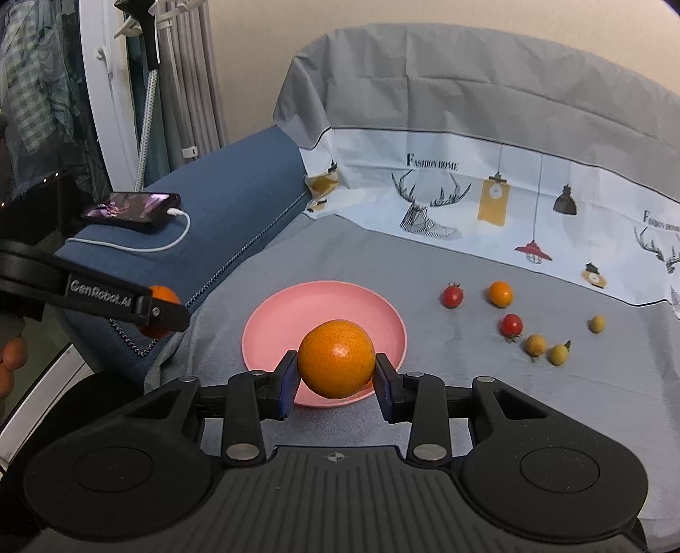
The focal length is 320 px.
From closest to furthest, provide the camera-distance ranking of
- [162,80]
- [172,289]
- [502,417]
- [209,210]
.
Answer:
1. [502,417]
2. [172,289]
3. [209,210]
4. [162,80]

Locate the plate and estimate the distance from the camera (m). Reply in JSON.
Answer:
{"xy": [281, 323], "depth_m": 0.416}

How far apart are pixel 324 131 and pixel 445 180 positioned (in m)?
0.288

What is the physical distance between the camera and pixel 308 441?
11.75 inches

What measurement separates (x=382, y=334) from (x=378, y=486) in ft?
1.158

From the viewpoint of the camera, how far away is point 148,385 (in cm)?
32.1

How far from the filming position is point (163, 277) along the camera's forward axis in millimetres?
359

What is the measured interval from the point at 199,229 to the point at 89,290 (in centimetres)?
33.3

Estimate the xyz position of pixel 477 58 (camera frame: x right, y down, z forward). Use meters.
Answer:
(0.300, -0.488, 0.507)

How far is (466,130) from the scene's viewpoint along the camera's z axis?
0.586 m

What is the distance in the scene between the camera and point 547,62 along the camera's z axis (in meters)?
0.449

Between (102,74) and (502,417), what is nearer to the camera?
(502,417)

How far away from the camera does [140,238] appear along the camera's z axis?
1.123 ft

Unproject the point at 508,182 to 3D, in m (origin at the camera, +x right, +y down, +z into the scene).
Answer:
(0.371, -0.223, 0.592)

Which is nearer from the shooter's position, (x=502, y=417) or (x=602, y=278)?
(x=502, y=417)

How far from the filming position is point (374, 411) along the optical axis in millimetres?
324

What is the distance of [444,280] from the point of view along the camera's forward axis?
49.4cm

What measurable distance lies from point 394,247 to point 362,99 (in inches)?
14.11
